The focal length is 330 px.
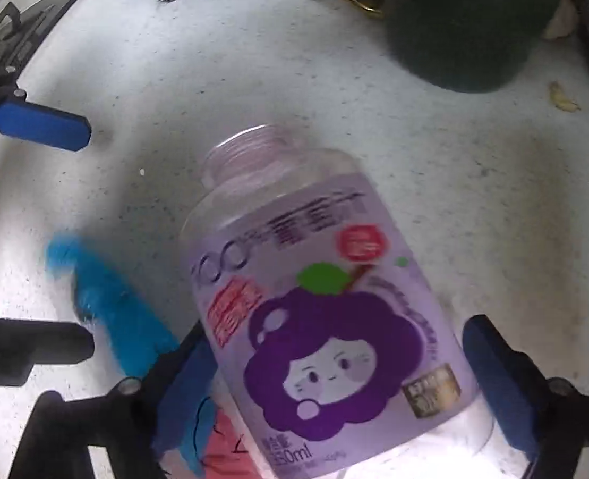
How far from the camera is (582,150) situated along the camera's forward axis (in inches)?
4.15

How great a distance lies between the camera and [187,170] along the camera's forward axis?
0.137 m

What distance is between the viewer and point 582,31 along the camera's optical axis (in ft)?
0.399

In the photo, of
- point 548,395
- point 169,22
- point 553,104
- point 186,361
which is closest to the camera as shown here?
point 548,395

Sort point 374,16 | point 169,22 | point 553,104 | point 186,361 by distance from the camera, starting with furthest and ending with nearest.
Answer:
point 169,22 > point 374,16 > point 553,104 > point 186,361

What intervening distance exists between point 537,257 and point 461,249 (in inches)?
1.34

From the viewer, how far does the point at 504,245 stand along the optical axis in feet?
0.342

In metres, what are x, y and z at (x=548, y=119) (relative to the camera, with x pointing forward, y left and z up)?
(0.113, -0.122, 0.059)

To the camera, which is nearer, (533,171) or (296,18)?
(533,171)

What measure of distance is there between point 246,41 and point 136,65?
0.258 ft

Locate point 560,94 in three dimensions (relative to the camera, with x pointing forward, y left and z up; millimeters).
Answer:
(115, -139, 78)

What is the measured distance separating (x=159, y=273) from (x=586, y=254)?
0.597 ft

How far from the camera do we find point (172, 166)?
0.459ft

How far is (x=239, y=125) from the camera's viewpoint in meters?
0.139

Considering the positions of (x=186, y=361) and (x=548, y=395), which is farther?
(x=186, y=361)

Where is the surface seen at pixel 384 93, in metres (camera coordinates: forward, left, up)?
(0.131, -0.039, 0.066)

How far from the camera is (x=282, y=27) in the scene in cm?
15.5

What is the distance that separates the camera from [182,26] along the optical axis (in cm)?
17.3

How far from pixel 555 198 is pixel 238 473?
0.173 metres

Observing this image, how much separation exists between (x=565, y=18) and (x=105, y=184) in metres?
0.294

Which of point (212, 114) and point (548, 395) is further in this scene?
point (212, 114)

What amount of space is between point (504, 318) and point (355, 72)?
0.126 metres

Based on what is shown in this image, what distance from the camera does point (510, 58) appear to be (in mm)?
106
